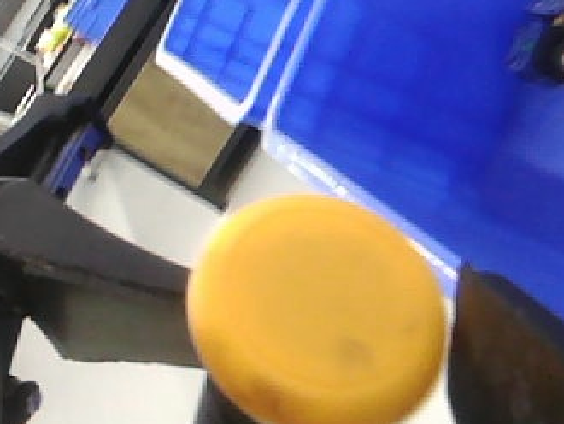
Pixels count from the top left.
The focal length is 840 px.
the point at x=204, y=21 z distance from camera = 980mm.
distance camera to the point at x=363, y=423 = 121mm.
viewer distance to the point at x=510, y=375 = 101mm.
